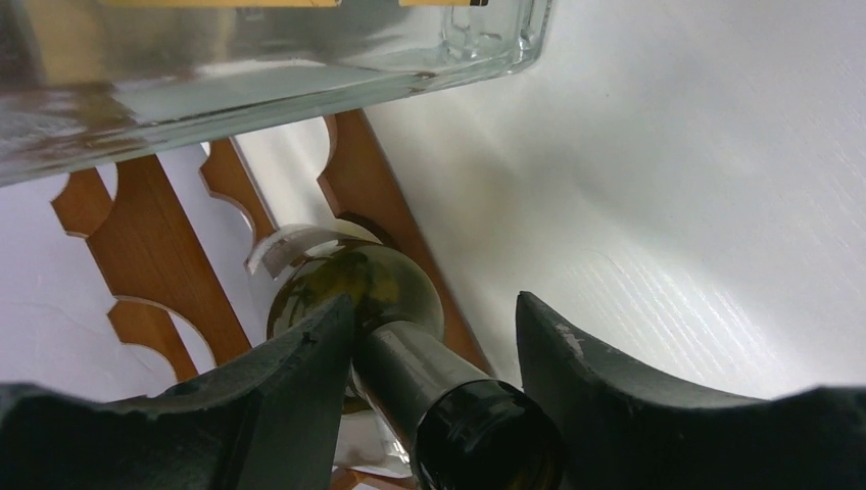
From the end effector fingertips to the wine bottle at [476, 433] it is 70 mm.
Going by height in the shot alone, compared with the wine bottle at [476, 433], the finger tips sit higher.
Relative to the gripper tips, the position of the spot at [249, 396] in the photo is lower.
